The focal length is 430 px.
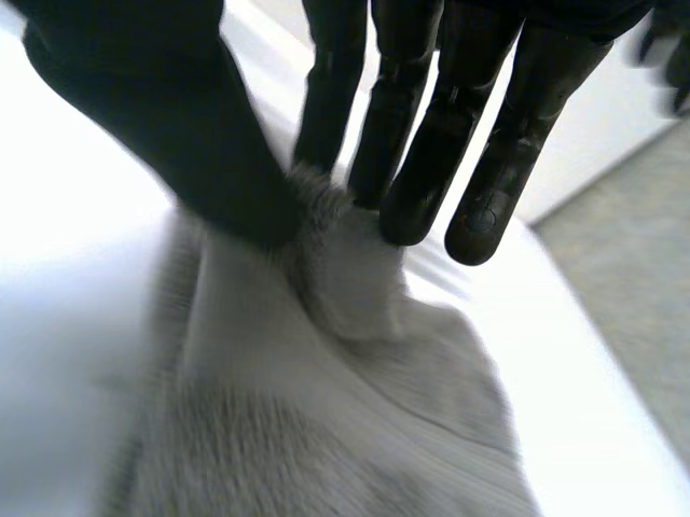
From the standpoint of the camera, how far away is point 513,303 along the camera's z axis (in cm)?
47.5

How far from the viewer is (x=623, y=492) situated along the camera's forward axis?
1.181 ft

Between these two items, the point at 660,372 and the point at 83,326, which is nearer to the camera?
the point at 83,326

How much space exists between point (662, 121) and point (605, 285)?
0.302m

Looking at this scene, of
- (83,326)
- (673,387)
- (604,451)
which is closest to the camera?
(83,326)

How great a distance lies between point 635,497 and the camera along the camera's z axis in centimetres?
37.3

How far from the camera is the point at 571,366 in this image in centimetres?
47.8

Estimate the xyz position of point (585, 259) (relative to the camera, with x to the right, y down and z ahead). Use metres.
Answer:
(0.437, 0.007, 0.754)

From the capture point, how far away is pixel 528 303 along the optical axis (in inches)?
20.26

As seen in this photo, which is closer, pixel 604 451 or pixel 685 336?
pixel 604 451

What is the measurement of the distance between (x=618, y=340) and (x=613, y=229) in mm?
202

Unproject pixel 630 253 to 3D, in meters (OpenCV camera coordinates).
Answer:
(0.480, -0.002, 0.699)

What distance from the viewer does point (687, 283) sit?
2.026 feet

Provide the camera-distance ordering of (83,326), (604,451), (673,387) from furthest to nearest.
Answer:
(673,387)
(604,451)
(83,326)

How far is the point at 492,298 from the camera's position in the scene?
435mm

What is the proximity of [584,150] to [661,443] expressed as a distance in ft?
1.556

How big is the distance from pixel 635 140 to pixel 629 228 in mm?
162

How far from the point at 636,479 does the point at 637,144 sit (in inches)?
23.35

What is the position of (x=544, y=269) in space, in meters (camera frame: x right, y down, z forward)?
(0.337, 0.025, 0.701)

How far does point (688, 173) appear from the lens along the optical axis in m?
0.681

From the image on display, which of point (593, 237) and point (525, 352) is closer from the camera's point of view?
point (525, 352)

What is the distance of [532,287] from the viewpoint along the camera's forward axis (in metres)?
0.574

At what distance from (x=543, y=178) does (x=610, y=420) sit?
1.514ft
